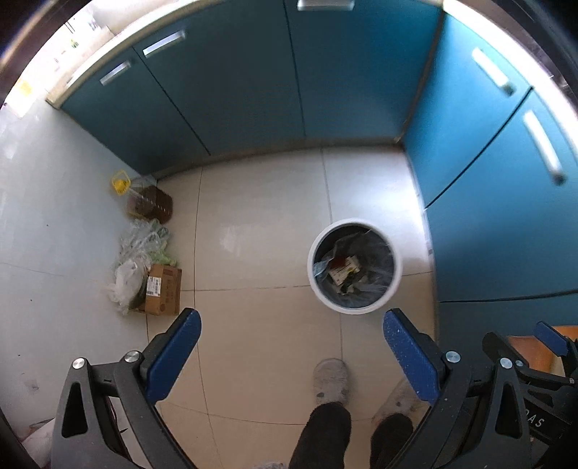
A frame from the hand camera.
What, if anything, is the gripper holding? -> The gripper isn't holding anything.
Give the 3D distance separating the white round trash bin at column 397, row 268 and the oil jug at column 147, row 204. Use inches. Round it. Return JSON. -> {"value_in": 37}
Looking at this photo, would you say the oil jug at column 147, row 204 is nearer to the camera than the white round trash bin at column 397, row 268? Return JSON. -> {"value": false}
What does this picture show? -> An open gripper is seen from above a tiled kitchen floor with blue cabinets, a round bin with some rubbish in it, a jug with a yellow cap, a plastic bag, a small brown box and a person's feet.
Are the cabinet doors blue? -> Yes, the cabinet doors are blue.
